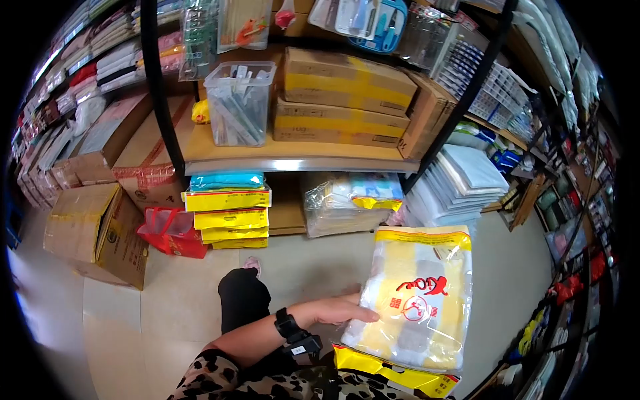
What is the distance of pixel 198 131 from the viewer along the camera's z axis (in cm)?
60.8

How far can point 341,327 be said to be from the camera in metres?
0.315

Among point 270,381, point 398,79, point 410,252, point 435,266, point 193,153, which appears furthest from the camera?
point 193,153

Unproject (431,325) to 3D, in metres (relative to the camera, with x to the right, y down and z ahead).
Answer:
(0.191, 0.201, 0.261)

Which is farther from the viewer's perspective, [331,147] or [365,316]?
[331,147]

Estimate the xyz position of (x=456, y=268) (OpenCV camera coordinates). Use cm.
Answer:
(28.6, 13.1, 33.8)

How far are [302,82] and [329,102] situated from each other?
10.6 centimetres

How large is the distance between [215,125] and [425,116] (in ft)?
2.235

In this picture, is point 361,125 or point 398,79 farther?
point 361,125

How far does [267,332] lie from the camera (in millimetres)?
283

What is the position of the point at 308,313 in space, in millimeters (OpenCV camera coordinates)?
(-16, 177, 304)

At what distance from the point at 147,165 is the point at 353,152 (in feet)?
2.691

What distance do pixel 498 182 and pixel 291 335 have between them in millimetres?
1006

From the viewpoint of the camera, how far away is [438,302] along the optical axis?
0.282 m

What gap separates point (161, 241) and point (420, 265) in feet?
2.849

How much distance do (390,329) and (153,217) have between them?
35.67 inches

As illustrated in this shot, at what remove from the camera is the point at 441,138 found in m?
0.640

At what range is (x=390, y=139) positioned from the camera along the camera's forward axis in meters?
0.720

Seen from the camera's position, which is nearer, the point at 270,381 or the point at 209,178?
the point at 270,381

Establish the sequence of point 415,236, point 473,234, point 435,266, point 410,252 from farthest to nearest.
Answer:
point 473,234
point 415,236
point 410,252
point 435,266

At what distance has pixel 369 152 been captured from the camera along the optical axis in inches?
29.67

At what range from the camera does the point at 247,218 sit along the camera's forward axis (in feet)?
2.313

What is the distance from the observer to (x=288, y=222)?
3.381 ft
